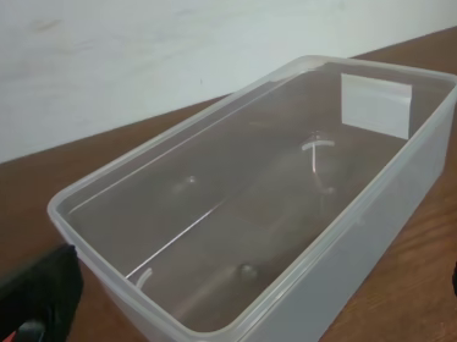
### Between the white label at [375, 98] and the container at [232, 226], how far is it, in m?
approx 0.199 m

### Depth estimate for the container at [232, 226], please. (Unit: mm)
The camera is 377 mm from the container at [232, 226].

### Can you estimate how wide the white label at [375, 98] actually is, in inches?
About 3.0 in.

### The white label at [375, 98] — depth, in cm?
About 42.3 cm.

